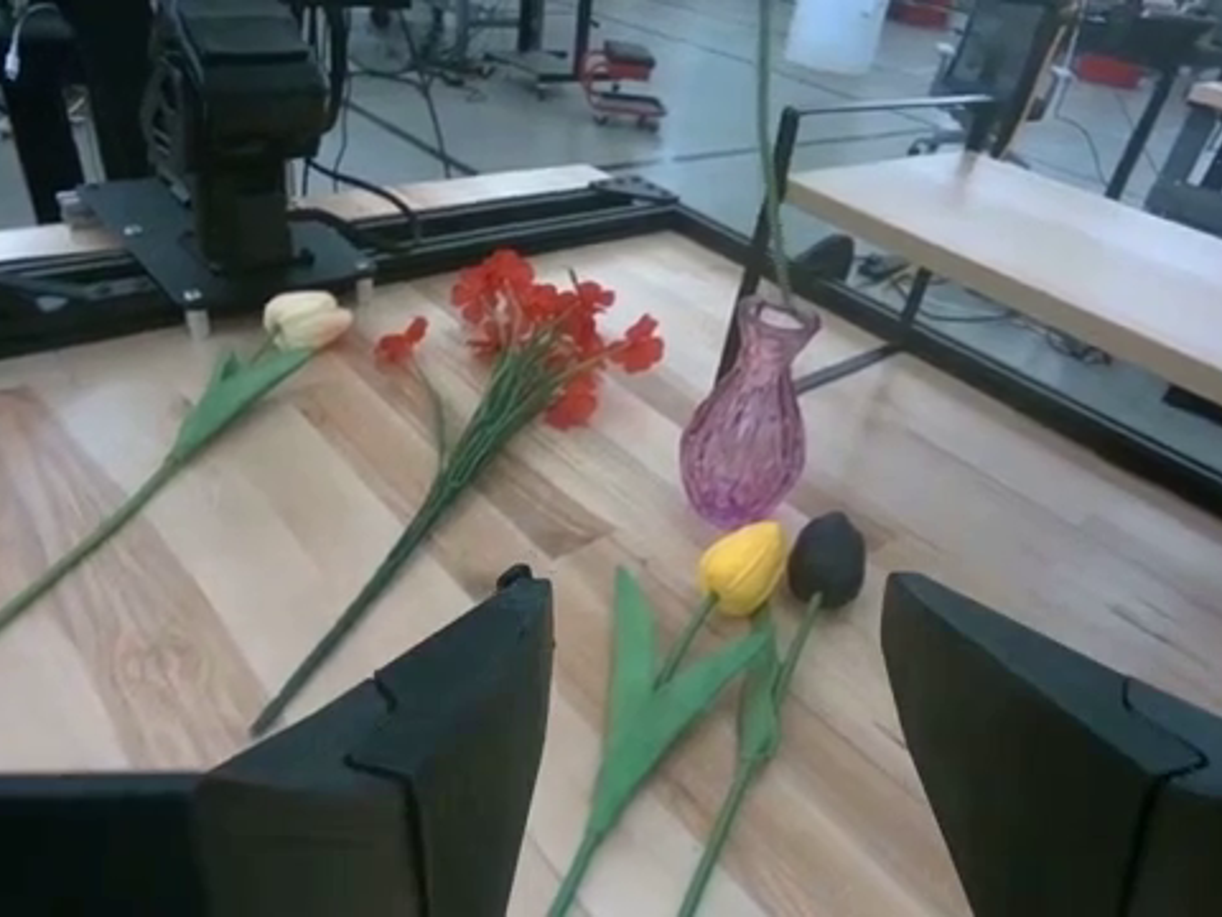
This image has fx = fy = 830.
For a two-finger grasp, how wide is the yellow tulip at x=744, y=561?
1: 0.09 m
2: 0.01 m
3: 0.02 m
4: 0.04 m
4
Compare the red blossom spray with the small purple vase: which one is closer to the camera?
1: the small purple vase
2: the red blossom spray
1
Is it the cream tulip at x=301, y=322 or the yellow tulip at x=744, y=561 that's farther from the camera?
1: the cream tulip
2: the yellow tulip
1
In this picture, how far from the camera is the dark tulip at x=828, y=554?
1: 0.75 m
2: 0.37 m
2
